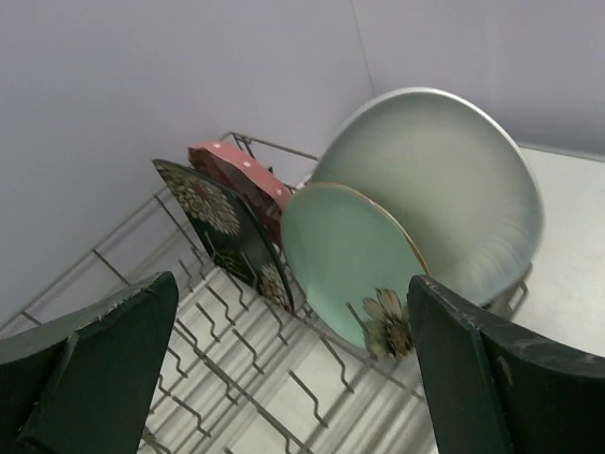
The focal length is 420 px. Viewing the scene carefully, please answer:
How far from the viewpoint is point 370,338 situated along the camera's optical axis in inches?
17.73

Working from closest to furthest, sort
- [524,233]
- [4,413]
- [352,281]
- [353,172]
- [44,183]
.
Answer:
[4,413]
[524,233]
[353,172]
[352,281]
[44,183]

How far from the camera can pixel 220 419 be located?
0.48 m

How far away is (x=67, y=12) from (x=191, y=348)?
0.42 metres

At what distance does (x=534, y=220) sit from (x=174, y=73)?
1.548 feet

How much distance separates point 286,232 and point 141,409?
354 mm

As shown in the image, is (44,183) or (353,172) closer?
(353,172)

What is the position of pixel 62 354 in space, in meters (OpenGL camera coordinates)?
(-0.047, -0.025, -0.083)

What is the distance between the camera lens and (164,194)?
23.66 inches

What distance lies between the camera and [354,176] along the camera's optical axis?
40.7 centimetres

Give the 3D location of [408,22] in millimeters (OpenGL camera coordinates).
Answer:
(173, 334, -690)

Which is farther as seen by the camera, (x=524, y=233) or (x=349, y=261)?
(x=349, y=261)

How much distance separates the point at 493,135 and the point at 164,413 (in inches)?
18.91

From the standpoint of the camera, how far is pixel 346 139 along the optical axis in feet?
1.21

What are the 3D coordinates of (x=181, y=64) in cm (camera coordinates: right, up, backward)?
(-16.0, 21.6, -56.3)

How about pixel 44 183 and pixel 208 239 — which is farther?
pixel 208 239

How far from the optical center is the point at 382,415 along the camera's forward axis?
1.453ft

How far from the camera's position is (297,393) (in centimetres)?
48.8

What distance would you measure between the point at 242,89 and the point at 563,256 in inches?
19.29

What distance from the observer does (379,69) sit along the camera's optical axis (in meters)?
0.80

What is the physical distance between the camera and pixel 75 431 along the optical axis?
87mm

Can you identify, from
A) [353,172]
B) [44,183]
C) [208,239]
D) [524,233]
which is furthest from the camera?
[208,239]

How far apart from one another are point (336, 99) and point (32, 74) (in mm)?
486
